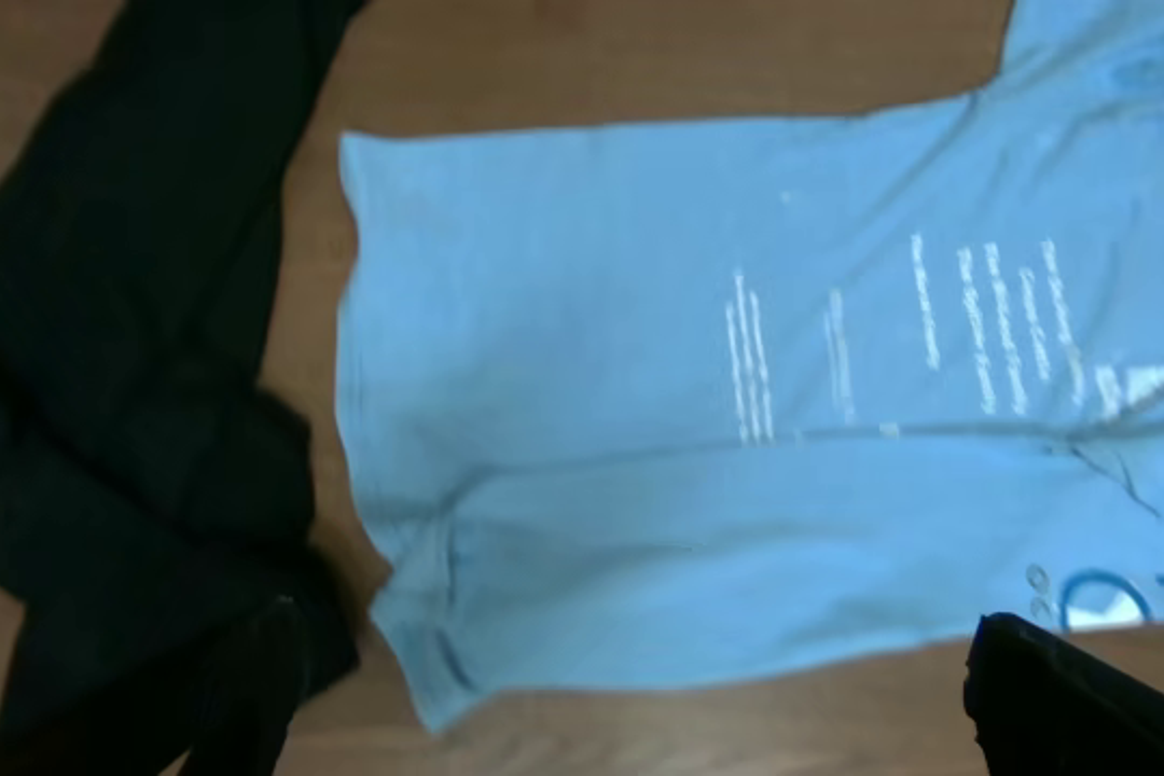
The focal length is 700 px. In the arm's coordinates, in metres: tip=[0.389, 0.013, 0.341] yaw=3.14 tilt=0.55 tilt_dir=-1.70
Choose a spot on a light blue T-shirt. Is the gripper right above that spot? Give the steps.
Light blue T-shirt: at (813, 386)
Where the gripper would land: (595, 489)
Gap right in the image ≈ 0.141 m
Gap up in the image ≈ 0.066 m
Image right, in the arm's axes = (cos(yaw), sin(yaw)) = (cos(3.14), sin(3.14)) = (-1.000, 0.002)
Image up, in the arm's axes = (-sin(yaw), cos(yaw)) = (-0.002, -1.000)
Move = gap right × image right + gap up × image up = 0.141 × (-1.000, 0.002) + 0.066 × (-0.002, -1.000) = (-0.141, -0.066) m
Goal = tip + move = (0.389, 0.013) + (-0.141, -0.066) = (0.248, -0.053) m
Distance to move = √((-0.141)² + (-0.066)²) = 0.156 m
Lined up (within 0.02 m)? 0.156 ≥ 0.02, so no
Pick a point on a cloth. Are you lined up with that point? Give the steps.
Cloth: at (128, 455)
Where the gripper would land: (595, 489)
Gap right in the image ≈ -0.267 m
Gap up in the image ≈ 0.020 m
Image right, in the arm's axes = (cos(yaw), sin(yaw)) = (cos(3.14), sin(3.14)) = (-1.000, 0.002)
Image up, in the arm's axes = (-sin(yaw), cos(yaw)) = (-0.002, -1.000)
Move = gap right × image right + gap up × image up = -0.267 × (-1.000, 0.002) + 0.020 × (-0.002, -1.000) = (0.267, -0.021) m
Goal = tip + move = (0.389, 0.013) + (0.267, -0.021) = (0.656, -0.008) m
Distance to move = √(0.267² + (-0.021)²) = 0.268 m
Lined up (within 0.02 m)? 0.268 ≥ 0.02, so no
